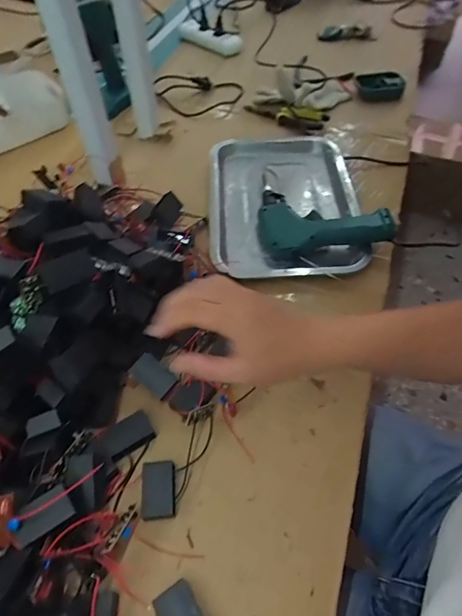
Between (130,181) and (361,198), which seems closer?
(361,198)

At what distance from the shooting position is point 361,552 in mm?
554

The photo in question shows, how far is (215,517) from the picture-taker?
378mm

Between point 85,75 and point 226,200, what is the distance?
9.73 inches

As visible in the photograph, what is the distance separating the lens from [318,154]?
0.710 metres

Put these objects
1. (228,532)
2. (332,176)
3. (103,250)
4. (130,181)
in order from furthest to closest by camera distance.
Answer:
(130,181), (332,176), (103,250), (228,532)

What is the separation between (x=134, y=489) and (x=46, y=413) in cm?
10.8

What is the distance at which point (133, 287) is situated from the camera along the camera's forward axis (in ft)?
1.494

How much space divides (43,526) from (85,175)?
486mm

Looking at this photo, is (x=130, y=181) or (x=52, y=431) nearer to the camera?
(x=52, y=431)

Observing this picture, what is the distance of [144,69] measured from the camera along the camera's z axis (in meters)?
0.654

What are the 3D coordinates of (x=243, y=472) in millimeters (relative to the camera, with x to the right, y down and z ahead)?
(12, 159, 399)

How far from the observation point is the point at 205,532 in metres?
0.371

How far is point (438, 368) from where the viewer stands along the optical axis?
39.7 cm

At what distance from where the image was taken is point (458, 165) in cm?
152.9

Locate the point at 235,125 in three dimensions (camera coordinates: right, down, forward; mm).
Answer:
(9, -356, 806)

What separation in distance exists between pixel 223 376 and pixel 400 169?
528mm

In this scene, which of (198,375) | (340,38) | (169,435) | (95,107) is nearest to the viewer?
(198,375)

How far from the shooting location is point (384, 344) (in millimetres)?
396

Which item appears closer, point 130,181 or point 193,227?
point 193,227

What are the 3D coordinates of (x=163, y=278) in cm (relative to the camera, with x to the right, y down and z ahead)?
(-7.9, -3.5, 48.8)

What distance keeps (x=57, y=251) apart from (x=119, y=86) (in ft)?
1.735

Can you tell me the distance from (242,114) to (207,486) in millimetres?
686
